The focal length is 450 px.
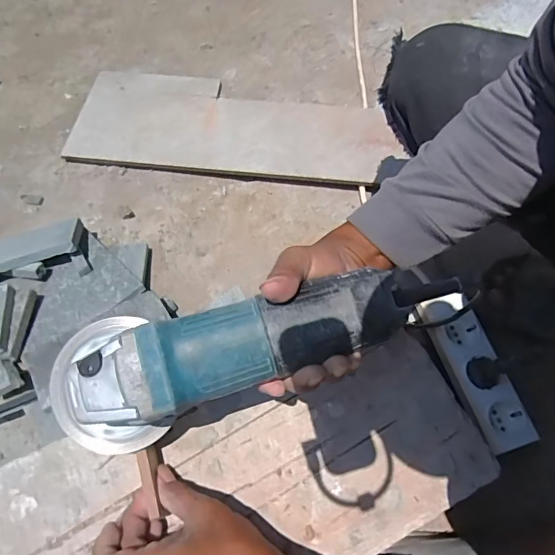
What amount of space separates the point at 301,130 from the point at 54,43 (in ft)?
1.667

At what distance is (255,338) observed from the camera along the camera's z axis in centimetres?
30.8

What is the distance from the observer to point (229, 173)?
2.196 feet

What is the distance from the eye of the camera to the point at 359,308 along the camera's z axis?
12.50 inches

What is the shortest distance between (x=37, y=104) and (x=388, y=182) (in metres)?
0.639

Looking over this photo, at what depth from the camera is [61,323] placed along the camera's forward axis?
1.708 feet

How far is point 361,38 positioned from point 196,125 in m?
0.374

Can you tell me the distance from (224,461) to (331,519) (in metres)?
0.102

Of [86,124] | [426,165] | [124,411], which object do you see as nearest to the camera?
[124,411]

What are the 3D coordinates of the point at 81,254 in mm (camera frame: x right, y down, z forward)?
(-243, -28, 559)

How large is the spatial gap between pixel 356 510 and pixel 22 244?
1.610 ft

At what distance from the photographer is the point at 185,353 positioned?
0.303 metres

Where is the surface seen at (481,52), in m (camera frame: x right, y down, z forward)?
(0.182, -0.200, 0.402)

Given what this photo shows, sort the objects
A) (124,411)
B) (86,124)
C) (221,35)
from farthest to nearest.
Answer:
(221,35), (86,124), (124,411)

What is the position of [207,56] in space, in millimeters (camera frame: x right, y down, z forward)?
(-127, -400, 815)

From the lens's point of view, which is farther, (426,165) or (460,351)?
(460,351)

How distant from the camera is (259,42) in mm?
833

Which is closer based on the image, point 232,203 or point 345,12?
point 232,203

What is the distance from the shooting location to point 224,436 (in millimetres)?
406

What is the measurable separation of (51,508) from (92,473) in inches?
1.50

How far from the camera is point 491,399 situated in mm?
493

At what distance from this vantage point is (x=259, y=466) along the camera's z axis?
396 mm
